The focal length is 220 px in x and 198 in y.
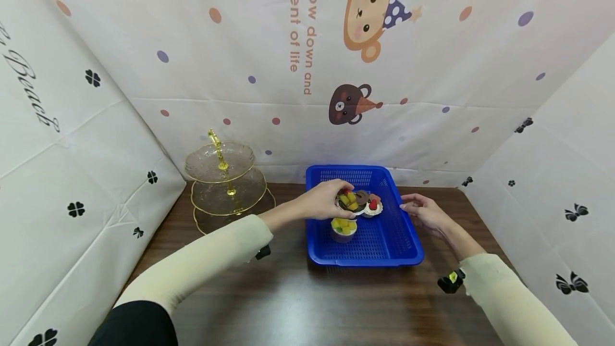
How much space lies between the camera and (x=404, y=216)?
0.590 metres

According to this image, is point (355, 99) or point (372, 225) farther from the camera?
point (372, 225)

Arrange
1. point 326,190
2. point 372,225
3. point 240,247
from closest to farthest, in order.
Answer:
point 240,247 → point 326,190 → point 372,225

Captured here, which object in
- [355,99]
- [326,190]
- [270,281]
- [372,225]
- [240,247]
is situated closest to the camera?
[240,247]

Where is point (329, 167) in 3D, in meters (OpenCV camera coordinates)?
(0.075, -0.015, 0.714)

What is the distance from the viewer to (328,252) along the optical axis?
1.984 feet

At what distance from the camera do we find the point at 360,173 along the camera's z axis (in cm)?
74.5

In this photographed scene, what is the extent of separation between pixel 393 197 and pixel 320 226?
9.15 inches

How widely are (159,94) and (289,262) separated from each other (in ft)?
1.787

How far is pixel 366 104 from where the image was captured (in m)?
0.515

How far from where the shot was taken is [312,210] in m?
0.428

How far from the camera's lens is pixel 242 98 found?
493 millimetres

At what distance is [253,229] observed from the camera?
1.225 feet

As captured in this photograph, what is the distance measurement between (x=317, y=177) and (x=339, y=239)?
0.717 ft

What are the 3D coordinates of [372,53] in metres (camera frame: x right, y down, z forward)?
(0.123, -0.244, 0.416)

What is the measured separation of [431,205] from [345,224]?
0.218 m

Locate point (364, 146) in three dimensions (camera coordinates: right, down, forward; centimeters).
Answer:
(16.8, -8.0, 64.3)

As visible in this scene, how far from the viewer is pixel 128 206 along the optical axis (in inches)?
20.54

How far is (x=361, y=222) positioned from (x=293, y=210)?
1.075 feet

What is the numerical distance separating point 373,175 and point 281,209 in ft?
1.366

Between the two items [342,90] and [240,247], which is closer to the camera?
[240,247]

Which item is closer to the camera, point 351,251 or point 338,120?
point 338,120

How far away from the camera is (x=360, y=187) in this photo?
75.5cm
